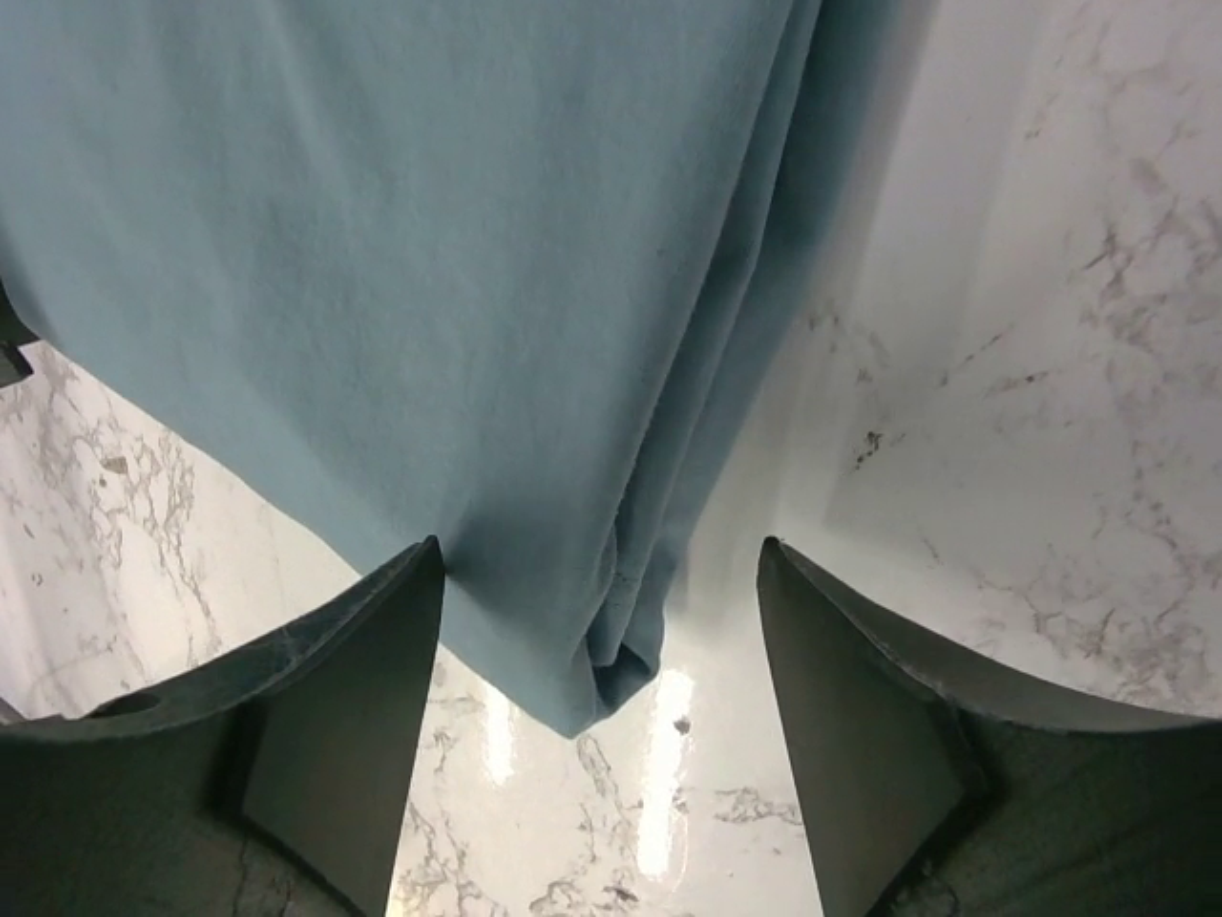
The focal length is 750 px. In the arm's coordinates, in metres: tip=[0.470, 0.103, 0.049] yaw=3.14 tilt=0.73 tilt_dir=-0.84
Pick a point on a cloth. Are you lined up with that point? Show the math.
Cloth: at (451, 266)
Spot straight below the gripper: (605, 558)
Offset right in the image ≈ -0.035 m
Offset up in the image ≈ 0.057 m
Image right, in the arm's axes = (cos(yaw), sin(yaw)) = (cos(3.14), sin(3.14)) = (-1.000, 0.002)
Image up, in the arm's axes = (-sin(yaw), cos(yaw)) = (-0.002, -1.000)
Move = offset right · image right + offset up · image up = -0.035 · (-1.000, 0.002) + 0.057 · (-0.002, -1.000) = (0.035, -0.057) m
Target = tip + move = (0.470, 0.103) + (0.035, -0.057) = (0.505, 0.046) m
Distance to move = √(0.035² + (-0.057)²) = 0.067 m
Lined up (within 0.02 m)? 0.067 ≥ 0.02, so no
